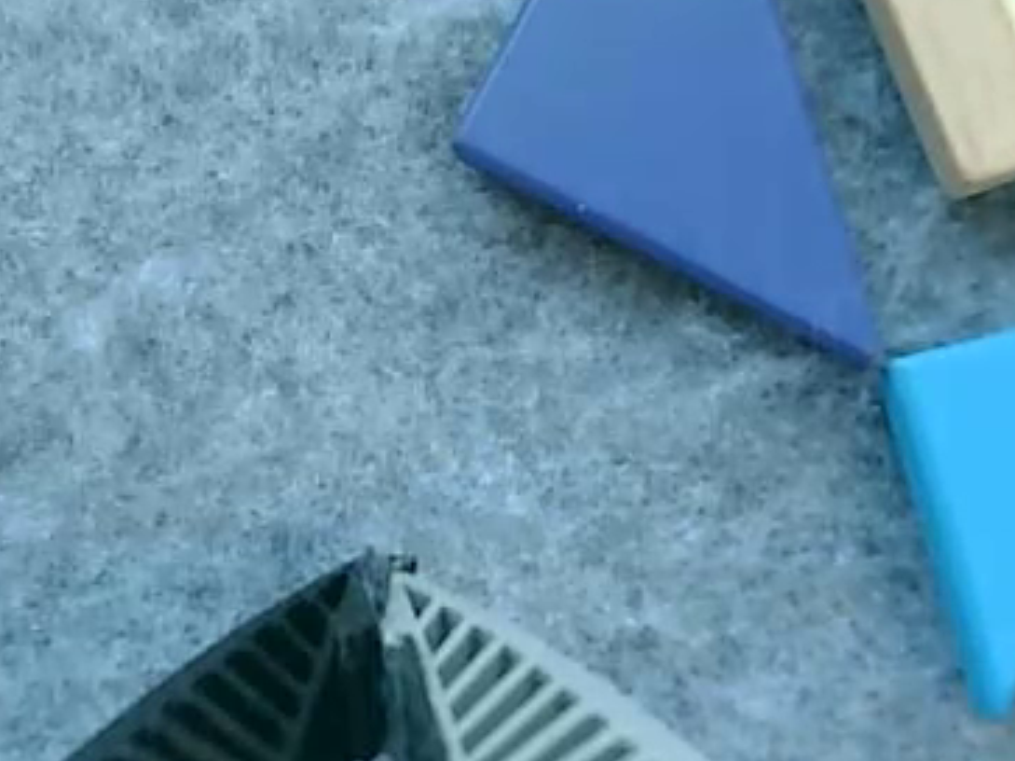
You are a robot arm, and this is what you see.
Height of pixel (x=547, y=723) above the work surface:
31mm
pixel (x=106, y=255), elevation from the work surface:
0mm
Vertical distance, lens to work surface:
130mm
